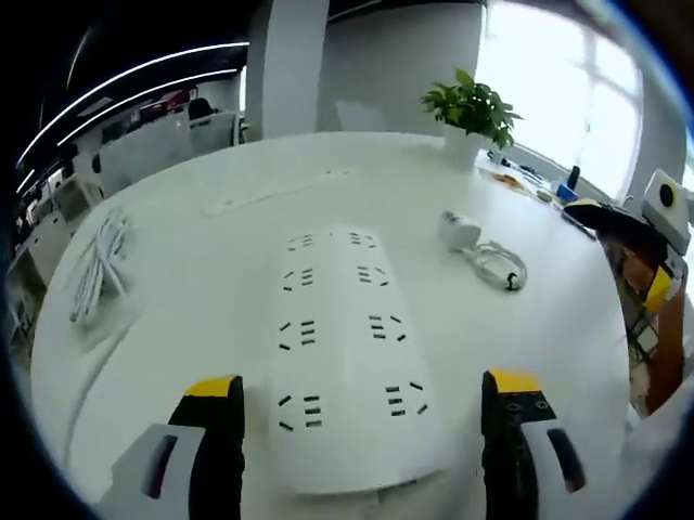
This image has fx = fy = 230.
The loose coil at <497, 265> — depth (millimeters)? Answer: 235 mm
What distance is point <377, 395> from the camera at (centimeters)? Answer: 9.8 cm
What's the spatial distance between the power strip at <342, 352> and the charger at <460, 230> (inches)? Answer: 7.5 in
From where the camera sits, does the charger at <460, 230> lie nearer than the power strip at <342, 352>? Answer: No
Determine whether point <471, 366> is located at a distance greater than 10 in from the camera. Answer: No
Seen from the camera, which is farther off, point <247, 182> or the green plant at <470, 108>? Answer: The green plant at <470, 108>
